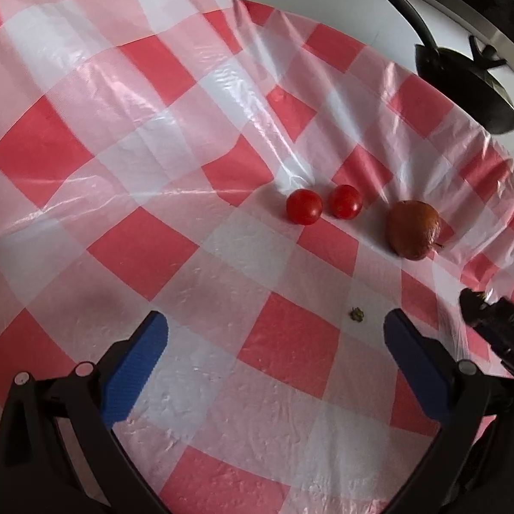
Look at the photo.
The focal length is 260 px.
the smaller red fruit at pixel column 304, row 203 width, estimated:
3 centimetres
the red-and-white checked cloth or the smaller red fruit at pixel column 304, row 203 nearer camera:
the red-and-white checked cloth
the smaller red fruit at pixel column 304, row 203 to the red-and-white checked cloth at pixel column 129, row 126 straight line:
15 centimetres
